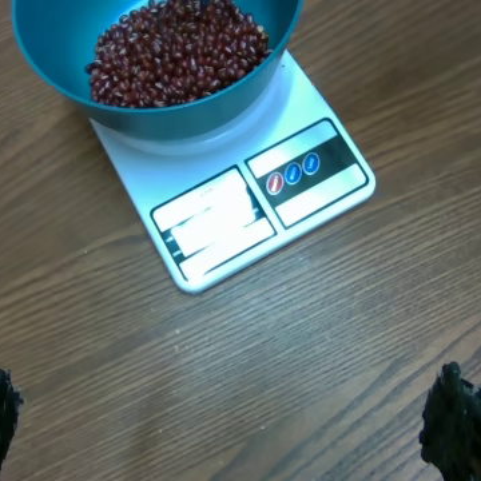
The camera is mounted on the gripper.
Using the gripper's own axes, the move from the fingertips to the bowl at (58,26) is 11 centimetres to the left, 7 centimetres up and 24 centimetres forward.
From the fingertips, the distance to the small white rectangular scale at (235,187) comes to 21 centimetres.
